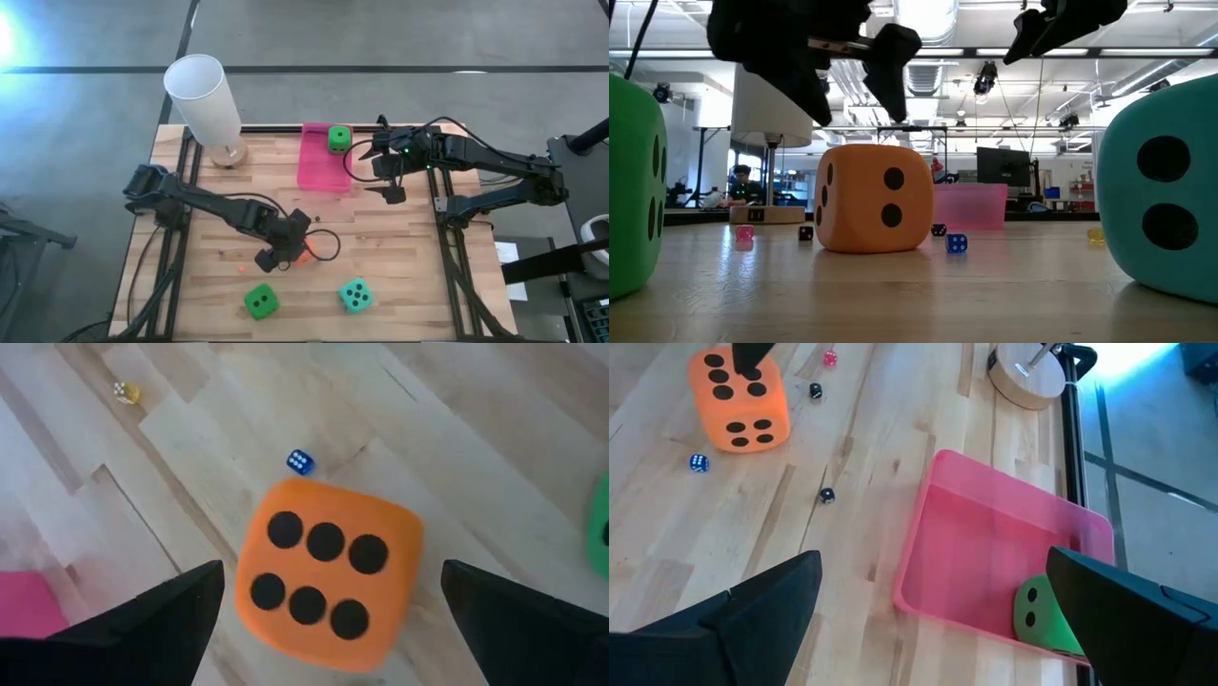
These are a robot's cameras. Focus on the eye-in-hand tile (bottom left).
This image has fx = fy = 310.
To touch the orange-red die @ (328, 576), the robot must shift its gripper 0.001 metres left, 0.014 metres down and 0.020 metres forward.
